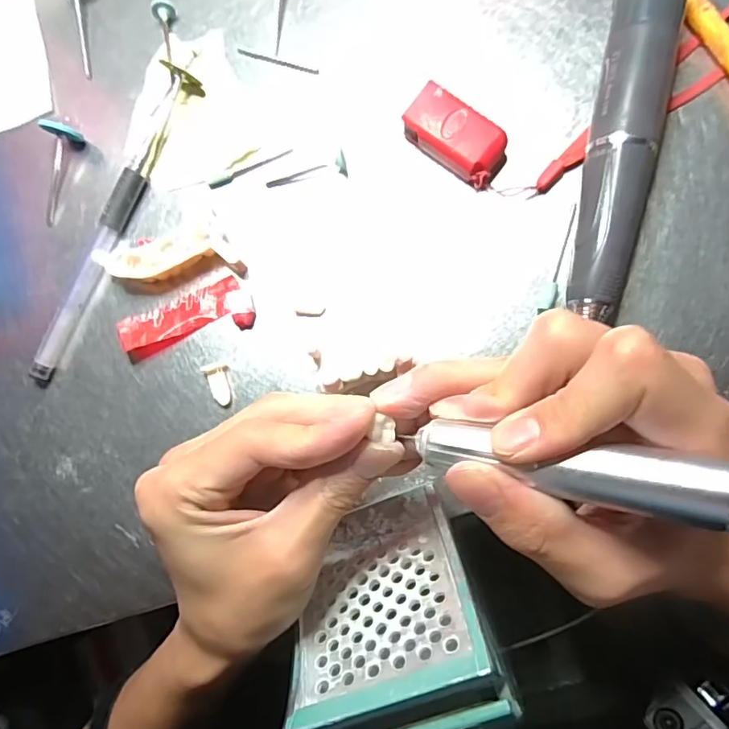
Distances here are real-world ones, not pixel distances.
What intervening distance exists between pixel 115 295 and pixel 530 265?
0.201 meters

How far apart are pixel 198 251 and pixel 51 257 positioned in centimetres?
8.7

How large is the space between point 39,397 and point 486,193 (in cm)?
24.0

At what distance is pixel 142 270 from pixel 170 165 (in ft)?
0.189

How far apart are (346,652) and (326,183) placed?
0.207 metres

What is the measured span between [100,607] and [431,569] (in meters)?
0.169

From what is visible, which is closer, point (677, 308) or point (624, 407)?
point (624, 407)

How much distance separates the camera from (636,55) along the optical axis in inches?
8.77

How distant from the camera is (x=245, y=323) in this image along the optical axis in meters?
0.254

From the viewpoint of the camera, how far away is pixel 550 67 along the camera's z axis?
25.4 centimetres

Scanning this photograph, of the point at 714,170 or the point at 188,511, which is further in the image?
the point at 714,170

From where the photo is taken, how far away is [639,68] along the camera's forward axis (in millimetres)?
223

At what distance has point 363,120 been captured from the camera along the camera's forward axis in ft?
0.869

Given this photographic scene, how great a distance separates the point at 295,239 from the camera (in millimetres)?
260

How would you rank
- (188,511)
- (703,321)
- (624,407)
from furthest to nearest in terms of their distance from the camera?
1. (703,321)
2. (188,511)
3. (624,407)

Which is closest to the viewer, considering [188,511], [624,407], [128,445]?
[624,407]

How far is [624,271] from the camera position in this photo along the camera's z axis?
23.0 centimetres

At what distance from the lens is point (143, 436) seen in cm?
25.8

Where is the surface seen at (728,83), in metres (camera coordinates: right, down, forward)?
(0.154, -0.117, 0.238)

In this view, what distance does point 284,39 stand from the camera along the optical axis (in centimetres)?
27.7

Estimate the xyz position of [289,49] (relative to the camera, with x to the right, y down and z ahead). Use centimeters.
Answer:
(-3.6, -15.0, 27.5)

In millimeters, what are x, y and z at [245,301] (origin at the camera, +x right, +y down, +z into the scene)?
(-56, -28, 256)

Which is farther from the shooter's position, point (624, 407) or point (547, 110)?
point (547, 110)
